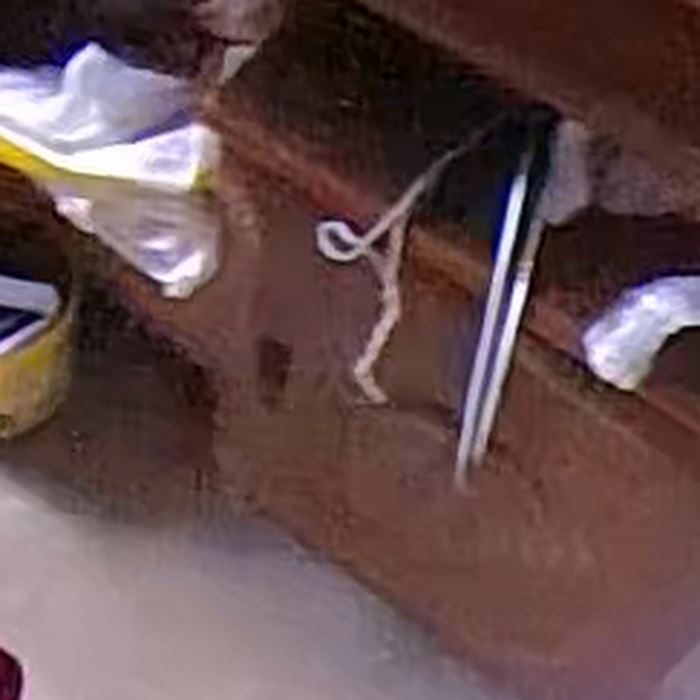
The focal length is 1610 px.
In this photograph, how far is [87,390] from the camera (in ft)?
3.387

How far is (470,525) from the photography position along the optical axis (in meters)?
0.959

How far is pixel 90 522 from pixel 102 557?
0.077 feet

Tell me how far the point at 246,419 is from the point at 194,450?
0.148ft

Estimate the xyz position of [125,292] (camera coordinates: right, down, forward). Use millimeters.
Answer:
(-142, -36, 1008)

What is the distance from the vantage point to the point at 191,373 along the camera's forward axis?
1.009 metres

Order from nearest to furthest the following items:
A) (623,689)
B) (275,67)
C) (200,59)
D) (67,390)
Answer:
(275,67), (200,59), (623,689), (67,390)

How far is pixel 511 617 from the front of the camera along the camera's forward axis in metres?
0.963

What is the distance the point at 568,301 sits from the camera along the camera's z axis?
0.617m

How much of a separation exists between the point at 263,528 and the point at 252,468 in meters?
0.039

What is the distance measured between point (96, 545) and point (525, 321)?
19.22 inches

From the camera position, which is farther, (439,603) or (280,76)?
(439,603)

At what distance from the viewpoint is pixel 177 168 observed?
70.1cm

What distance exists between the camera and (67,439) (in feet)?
3.420

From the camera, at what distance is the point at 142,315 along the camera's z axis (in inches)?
39.49

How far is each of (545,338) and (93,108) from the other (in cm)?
24.0

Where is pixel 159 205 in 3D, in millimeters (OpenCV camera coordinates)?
(-87, -66, 726)

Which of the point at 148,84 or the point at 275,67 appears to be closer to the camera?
the point at 275,67

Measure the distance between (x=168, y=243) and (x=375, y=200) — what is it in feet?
0.459

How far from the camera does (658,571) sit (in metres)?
0.914

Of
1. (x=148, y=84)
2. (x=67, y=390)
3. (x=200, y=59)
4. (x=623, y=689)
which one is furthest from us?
(x=67, y=390)

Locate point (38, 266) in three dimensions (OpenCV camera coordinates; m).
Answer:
(-0.200, -0.053, 1.020)

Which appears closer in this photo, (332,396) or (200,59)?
(200,59)
